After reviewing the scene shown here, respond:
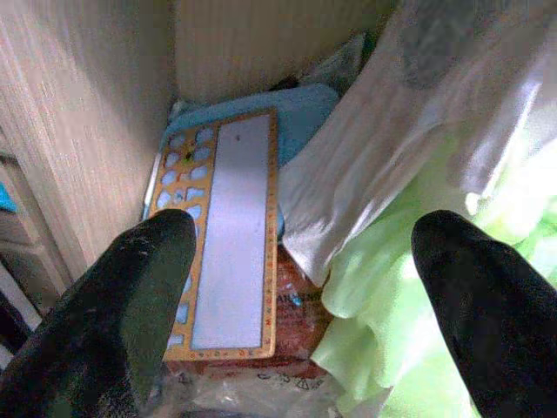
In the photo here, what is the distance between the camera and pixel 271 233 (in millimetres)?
454

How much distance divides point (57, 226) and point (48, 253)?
2.27 inches

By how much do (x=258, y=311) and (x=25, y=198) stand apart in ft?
0.858

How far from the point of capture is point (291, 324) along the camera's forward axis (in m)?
0.426

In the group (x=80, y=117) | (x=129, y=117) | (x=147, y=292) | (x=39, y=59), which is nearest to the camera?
(x=147, y=292)

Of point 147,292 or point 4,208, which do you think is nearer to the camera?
point 147,292

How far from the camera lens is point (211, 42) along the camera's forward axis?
0.527 m

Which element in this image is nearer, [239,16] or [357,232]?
[357,232]

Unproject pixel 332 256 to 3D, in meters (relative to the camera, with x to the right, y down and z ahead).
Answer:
(0.058, 0.055, 0.409)

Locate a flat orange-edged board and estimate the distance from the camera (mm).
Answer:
(225, 235), 467 mm

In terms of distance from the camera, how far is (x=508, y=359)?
6.1cm

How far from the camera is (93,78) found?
1.136ft

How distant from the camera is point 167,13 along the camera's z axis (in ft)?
1.564

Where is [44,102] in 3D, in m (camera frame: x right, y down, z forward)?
(-0.193, -0.087, 0.288)

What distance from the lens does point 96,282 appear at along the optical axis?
62 mm

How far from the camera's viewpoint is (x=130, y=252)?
69 mm

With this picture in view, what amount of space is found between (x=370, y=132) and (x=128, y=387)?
394mm

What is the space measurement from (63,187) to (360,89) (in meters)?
0.355
